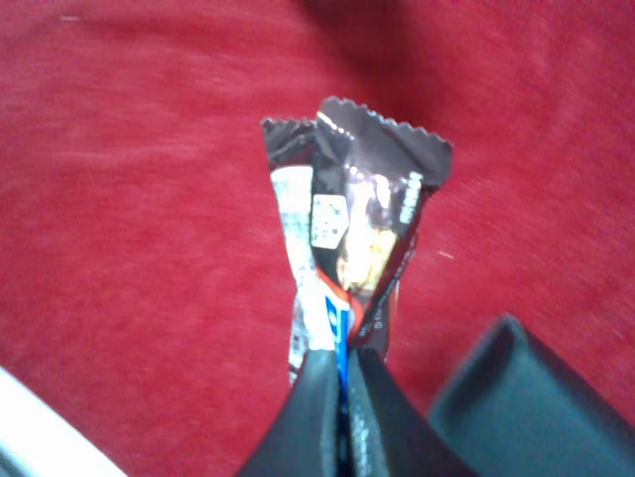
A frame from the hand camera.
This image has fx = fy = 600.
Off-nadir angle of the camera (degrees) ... 8
